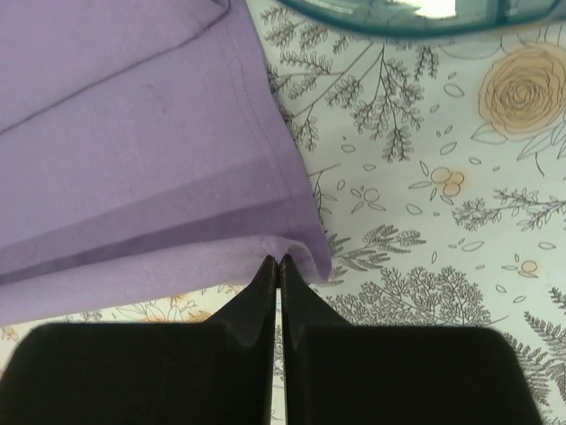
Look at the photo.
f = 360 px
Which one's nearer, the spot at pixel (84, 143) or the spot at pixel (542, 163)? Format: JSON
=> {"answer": "spot at pixel (542, 163)"}
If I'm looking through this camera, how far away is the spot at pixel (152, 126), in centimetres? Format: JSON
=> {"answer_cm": 20.8}
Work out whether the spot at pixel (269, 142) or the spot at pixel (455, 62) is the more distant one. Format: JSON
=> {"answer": "spot at pixel (269, 142)"}
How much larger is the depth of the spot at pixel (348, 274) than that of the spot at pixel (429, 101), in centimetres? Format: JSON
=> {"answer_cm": 4.4}
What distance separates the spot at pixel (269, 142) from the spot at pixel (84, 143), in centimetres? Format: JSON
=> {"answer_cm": 12.0}
